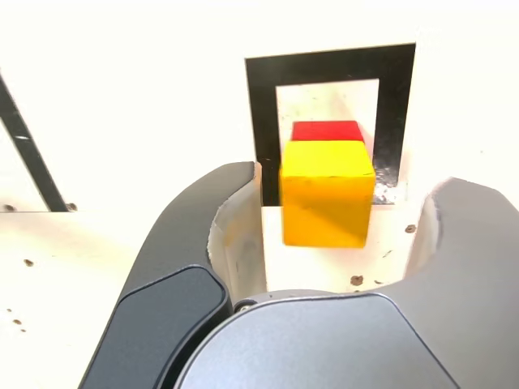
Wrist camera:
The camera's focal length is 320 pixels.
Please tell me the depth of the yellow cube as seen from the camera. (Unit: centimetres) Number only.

13.5

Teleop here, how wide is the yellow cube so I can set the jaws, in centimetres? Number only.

3.9

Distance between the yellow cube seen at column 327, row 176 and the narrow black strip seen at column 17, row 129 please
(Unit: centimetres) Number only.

23.9

